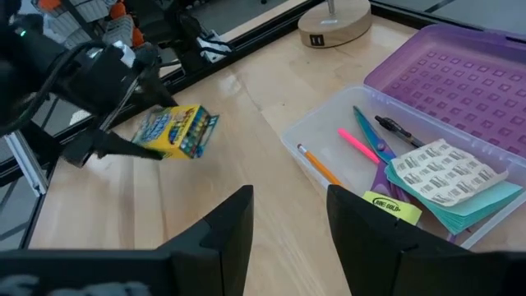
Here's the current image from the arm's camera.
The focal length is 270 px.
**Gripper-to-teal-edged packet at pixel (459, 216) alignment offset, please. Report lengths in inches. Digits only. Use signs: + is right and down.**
+5.4, +2.5

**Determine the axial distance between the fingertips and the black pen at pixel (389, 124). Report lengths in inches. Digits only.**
8.3

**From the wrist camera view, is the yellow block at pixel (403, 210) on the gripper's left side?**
No

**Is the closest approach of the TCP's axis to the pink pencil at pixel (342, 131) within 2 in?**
No

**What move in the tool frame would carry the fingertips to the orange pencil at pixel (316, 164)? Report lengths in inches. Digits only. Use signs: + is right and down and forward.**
+2.0, +2.9, +7.8

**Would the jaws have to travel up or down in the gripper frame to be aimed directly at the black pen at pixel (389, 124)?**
down

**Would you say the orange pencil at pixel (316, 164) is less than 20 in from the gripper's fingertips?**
Yes

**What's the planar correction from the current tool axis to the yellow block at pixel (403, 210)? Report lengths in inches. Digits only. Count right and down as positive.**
+4.3, +2.9

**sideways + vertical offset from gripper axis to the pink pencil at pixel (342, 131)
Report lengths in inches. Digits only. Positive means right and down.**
+3.5, +1.6

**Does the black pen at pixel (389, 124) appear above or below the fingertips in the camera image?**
Above

